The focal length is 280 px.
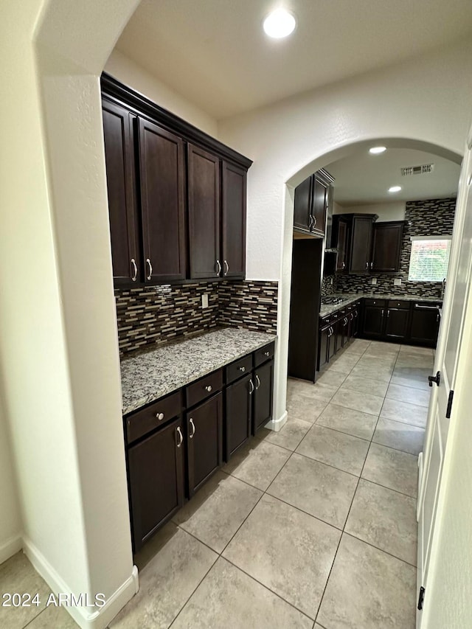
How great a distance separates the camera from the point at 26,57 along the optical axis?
0.85 metres

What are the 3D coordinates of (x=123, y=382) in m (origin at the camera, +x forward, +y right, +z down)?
(1.53, -0.61, 0.37)

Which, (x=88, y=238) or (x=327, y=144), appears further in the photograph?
(x=327, y=144)

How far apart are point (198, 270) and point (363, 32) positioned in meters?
1.67

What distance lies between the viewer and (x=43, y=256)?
98 centimetres

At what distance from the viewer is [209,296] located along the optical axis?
107 inches

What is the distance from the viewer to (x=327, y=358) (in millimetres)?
4137

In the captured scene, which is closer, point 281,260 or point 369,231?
point 281,260

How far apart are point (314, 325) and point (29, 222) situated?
10.4ft

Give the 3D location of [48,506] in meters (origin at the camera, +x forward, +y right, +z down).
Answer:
(1.32, -0.88, 0.90)

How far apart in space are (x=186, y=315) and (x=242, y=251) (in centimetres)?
76

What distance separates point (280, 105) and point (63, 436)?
263 centimetres

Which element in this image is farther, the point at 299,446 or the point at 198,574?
the point at 299,446

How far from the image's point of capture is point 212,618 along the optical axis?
1283 mm

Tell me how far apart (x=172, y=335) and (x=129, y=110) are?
4.98 ft

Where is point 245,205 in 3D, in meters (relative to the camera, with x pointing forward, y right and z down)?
(2.51, 0.09, -0.97)

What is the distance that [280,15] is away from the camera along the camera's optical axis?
1457mm

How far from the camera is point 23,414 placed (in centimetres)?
134

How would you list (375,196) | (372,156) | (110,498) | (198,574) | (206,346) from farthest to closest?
(375,196) > (372,156) > (206,346) > (198,574) > (110,498)

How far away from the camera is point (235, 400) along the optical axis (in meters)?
2.11

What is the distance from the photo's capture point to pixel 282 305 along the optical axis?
2527mm

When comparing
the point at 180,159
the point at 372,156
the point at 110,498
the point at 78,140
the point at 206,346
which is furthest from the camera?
the point at 372,156

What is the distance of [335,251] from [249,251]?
2.76 meters
